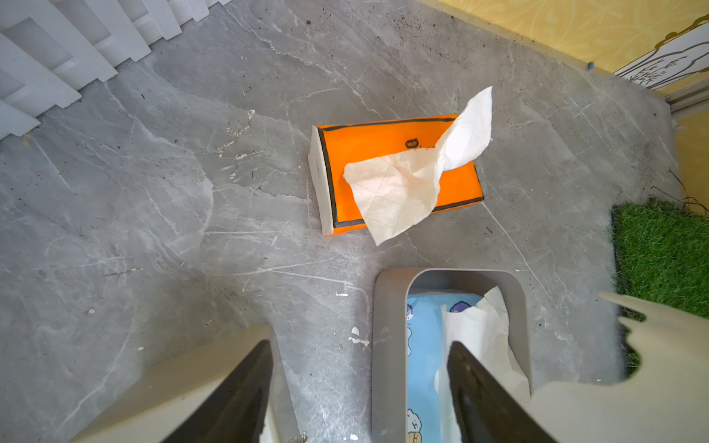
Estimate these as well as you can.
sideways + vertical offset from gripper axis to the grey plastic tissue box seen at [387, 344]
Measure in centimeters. Right: 2.8 centimeters and down: 11.3 centimeters
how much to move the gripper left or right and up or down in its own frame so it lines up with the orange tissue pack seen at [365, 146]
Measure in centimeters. Right: 0.8 centimeters and up: 4.3 centimeters
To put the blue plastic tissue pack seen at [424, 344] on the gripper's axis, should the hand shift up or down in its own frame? Down
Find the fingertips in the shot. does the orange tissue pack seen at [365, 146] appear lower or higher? Higher
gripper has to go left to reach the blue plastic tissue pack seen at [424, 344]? No
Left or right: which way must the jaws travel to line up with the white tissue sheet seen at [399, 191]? Right
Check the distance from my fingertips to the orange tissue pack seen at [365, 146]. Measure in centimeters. 15.3 centimeters
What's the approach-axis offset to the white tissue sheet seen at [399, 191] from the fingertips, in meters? 0.110 meters
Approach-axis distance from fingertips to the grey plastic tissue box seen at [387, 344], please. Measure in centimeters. 9.0 centimeters
